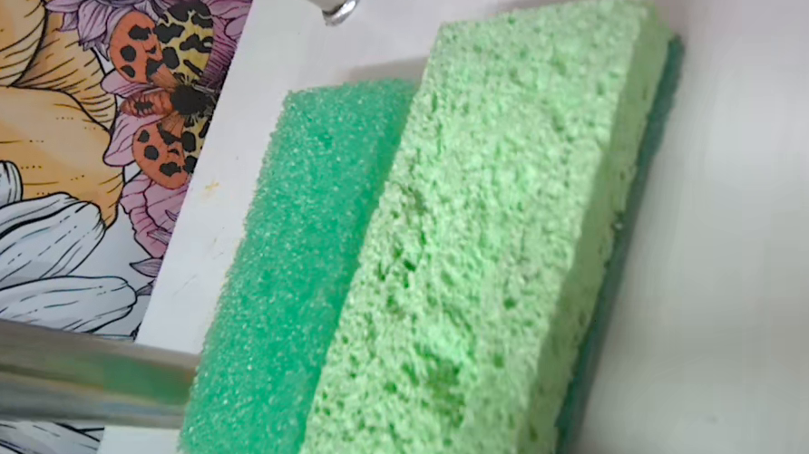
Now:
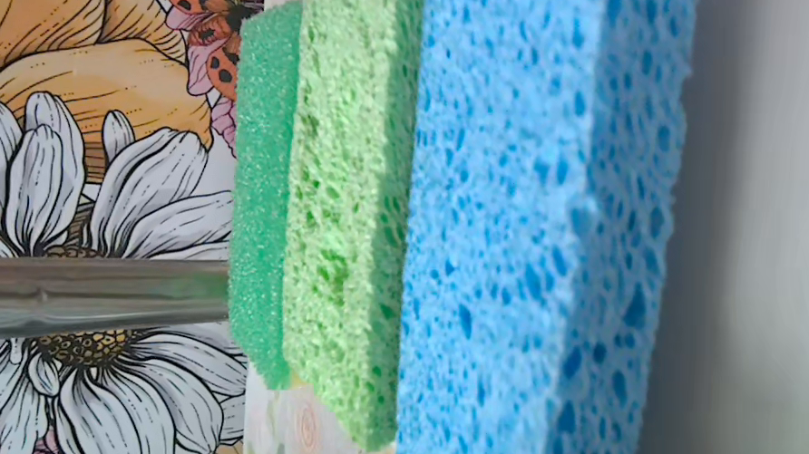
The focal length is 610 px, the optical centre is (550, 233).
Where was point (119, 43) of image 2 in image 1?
[38, 92]
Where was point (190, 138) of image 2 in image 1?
[90, 210]
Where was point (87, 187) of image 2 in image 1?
out of view
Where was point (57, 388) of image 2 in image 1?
out of view
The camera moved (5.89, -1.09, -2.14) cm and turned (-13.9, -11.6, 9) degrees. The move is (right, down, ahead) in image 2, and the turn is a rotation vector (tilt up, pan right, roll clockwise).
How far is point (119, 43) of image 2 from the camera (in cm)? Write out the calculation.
In image 1: (38, 92)
Lens distortion: small, but non-square pixels can throw off triangulation
Depth by eye ≈ 52.2 cm
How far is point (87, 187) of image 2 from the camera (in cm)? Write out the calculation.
In image 1: out of view, so can't triangulate
Depth by eye ≈ 52.3 cm
